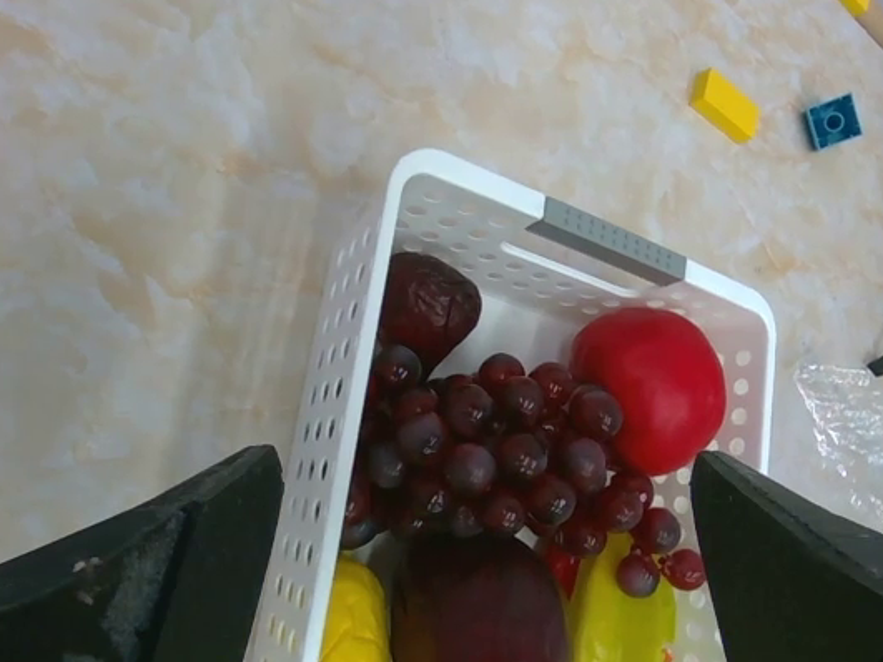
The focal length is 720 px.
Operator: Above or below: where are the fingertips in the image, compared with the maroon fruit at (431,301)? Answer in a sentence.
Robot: The fingertips appear below the maroon fruit at (431,301) in the image.
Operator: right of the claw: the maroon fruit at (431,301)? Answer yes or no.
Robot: No.
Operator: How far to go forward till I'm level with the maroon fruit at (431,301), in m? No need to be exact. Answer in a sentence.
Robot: The maroon fruit at (431,301) lies ahead of the gripper tips, along the gripper axis, by 0.13 meters.
